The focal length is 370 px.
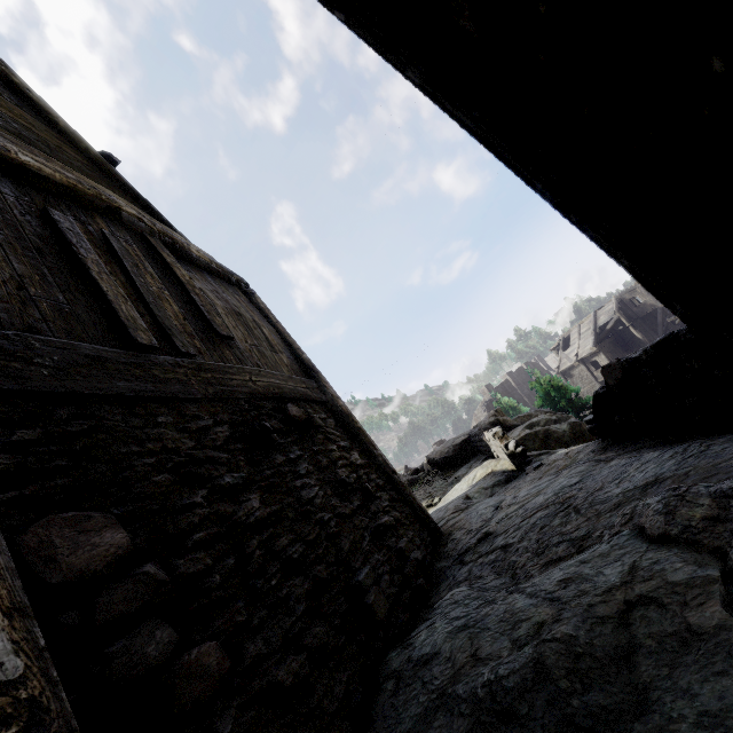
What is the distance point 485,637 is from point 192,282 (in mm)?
4270

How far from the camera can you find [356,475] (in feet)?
14.8

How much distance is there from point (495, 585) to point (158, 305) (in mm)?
3767

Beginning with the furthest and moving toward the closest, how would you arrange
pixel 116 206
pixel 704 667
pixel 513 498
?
1. pixel 513 498
2. pixel 116 206
3. pixel 704 667

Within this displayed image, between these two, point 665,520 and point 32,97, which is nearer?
point 665,520

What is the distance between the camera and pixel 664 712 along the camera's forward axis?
47.0 inches

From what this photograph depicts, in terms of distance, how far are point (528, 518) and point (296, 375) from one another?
3.44 meters

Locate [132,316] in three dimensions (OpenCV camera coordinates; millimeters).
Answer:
(-1827, -389, 2859)

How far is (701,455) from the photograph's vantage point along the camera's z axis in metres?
2.66

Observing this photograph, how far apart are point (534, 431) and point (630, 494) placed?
30.2 ft

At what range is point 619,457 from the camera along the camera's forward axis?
3752 mm

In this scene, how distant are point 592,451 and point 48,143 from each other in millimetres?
7215

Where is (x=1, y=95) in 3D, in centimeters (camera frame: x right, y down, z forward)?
(-386, -287, 388)

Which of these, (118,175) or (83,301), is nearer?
(83,301)

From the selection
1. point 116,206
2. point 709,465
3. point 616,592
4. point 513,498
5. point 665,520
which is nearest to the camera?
point 616,592

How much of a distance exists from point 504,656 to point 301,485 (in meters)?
2.10

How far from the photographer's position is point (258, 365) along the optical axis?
14.6ft

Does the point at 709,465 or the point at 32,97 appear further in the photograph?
the point at 32,97

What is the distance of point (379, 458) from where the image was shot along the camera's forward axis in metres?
5.43

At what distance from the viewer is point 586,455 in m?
4.41

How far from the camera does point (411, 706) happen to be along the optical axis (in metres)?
1.86

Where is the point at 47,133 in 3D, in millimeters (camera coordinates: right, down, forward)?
(-3665, -2678, 4211)

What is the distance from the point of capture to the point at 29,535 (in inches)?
53.2
